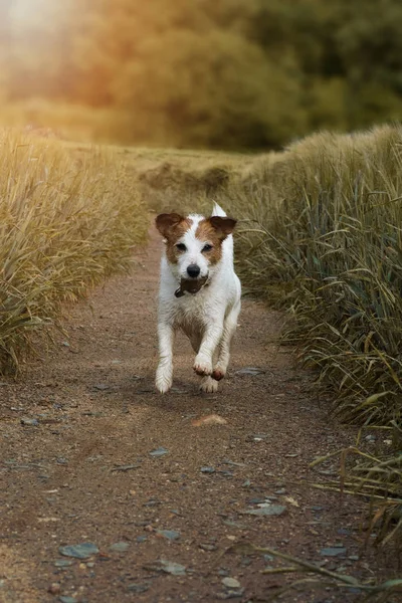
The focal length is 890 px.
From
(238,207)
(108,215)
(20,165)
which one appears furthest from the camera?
(238,207)

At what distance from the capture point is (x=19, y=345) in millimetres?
4559

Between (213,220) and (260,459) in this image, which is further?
(213,220)

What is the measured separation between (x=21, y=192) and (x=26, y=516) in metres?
2.65

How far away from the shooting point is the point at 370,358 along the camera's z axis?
12.1 feet

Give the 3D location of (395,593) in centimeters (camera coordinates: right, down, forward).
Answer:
(52, 78, 236)

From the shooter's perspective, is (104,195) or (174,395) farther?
(104,195)

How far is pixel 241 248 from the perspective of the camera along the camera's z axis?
8930 mm

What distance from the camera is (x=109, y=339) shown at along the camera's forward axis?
5.70m

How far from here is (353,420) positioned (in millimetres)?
3902

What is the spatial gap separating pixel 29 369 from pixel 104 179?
15.3 feet

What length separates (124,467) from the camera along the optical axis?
11.0 feet

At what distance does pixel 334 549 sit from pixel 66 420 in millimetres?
1608

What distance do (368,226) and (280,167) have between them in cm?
619

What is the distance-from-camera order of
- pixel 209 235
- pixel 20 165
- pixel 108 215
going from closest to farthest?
pixel 209 235 < pixel 20 165 < pixel 108 215

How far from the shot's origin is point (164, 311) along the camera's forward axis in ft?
14.3

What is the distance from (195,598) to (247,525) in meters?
0.52

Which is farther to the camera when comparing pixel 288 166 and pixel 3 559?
pixel 288 166

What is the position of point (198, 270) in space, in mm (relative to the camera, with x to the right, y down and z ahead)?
(-12, -142, 4098)

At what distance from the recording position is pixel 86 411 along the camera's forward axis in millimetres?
4066

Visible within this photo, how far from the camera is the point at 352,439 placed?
3746mm

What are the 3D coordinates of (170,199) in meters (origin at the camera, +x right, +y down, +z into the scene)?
(-0.51, -1.69, 14.68)

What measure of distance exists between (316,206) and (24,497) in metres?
3.59
